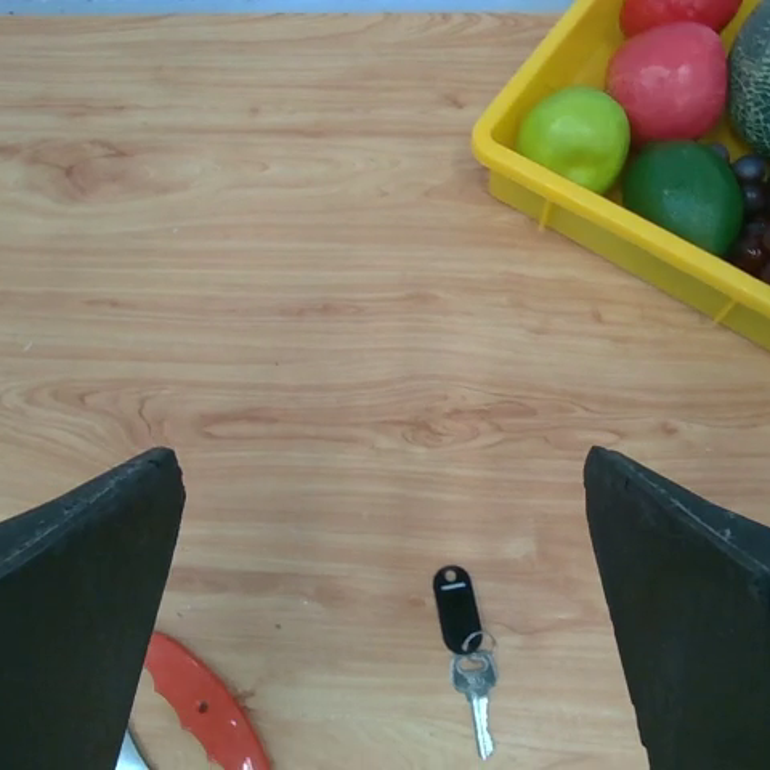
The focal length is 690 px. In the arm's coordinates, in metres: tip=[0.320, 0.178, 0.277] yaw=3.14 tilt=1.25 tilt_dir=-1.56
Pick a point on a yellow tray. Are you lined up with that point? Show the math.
Yellow tray: pixel (748, 305)
Spot straight below the gripper: (405, 580)
Offset right in the image ~ 0.196 m
Offset up in the image ~ 0.140 m
Image right, in the arm's axes = (cos(yaw), sin(yaw)) = (cos(3.14), sin(3.14)) = (-1.000, 0.002)
Image up, in the arm's axes = (-sin(yaw), cos(yaw)) = (-0.002, -1.000)
Move = offset right * image right + offset up * image up = 0.196 * (-1.000, 0.002) + 0.140 * (-0.002, -1.000) = (-0.196, -0.140) m
New position = tip + move = (0.320, 0.178) + (-0.196, -0.140) = (0.124, 0.038) m
Distance to move = sqrt((-0.196)**2 + (-0.140)**2) = 0.241 m
Lined up (within 0.02 m)? 0.241 >= 0.02, so no
